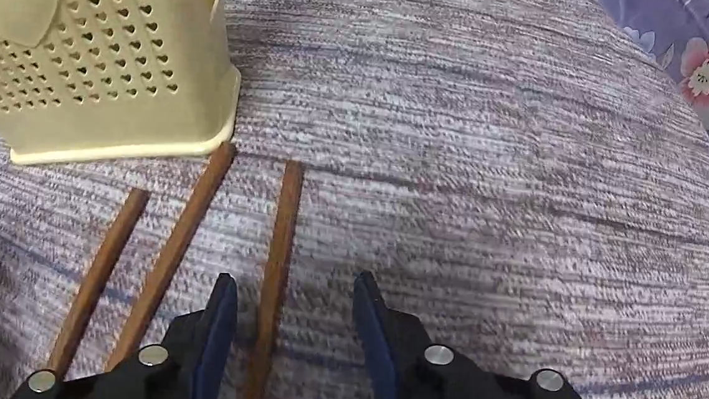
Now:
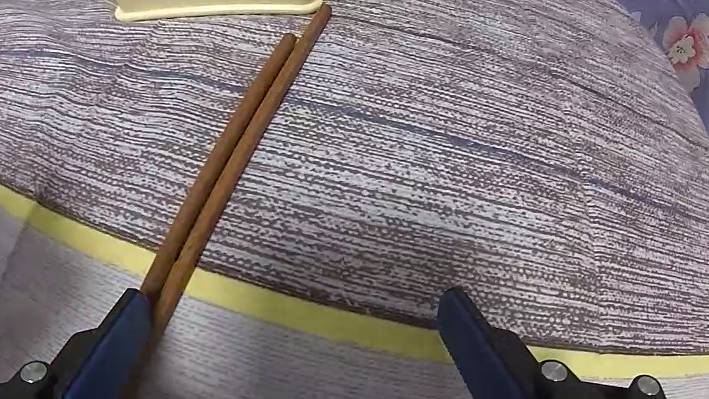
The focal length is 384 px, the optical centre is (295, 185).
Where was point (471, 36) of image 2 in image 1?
[440, 164]
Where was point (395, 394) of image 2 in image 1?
out of view
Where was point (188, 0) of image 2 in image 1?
[71, 143]
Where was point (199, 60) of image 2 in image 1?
[72, 244]
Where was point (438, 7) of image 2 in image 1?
[398, 113]
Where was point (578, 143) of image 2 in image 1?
[574, 328]
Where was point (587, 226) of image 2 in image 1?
out of view
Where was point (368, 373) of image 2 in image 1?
out of view
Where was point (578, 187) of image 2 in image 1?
out of view
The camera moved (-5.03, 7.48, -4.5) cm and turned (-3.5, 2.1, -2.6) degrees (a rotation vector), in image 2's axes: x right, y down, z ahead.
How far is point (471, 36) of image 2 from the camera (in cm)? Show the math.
Match in image 1: (440, 164)
Lens distortion: too large to triangulate
Depth by eye ≈ 20.2 cm
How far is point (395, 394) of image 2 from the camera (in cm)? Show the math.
Match in image 1: out of view, so can't triangulate
Depth by eye ≈ 10.5 cm
